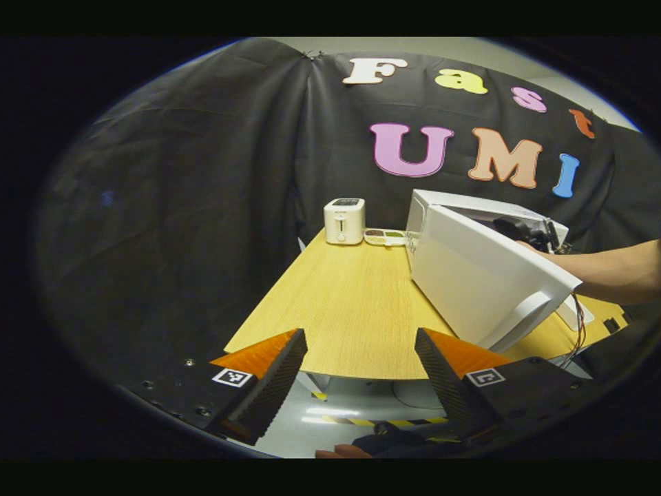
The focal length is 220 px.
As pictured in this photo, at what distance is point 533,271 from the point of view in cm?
15.6

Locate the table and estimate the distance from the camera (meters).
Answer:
(347, 310), 0.414 meters

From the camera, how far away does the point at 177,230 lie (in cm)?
44.6

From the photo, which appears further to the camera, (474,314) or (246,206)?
(246,206)

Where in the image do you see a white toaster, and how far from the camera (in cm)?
[344, 220], 69.2 cm

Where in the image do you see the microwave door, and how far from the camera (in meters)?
(485, 275), 0.245 meters

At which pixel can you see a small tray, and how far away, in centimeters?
[385, 237], 79.6 centimeters

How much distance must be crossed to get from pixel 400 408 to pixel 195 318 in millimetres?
823

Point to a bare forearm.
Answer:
[609,269]

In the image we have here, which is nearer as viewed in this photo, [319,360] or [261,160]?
[319,360]

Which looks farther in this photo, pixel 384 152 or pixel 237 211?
pixel 384 152

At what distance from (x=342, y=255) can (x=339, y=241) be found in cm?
8.2

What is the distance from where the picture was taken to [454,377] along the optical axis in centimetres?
6.8

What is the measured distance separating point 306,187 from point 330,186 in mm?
101

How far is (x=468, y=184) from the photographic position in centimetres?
68.9

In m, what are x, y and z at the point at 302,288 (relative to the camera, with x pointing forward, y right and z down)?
(0.490, -0.065, 0.103)

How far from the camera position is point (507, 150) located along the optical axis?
0.56m

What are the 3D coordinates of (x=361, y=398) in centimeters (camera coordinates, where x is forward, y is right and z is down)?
(68.5, 9.7, 68.7)

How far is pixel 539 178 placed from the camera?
56.3 cm

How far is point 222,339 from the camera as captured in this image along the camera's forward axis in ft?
2.13

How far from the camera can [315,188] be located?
0.86 metres

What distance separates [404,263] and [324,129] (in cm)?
62.9
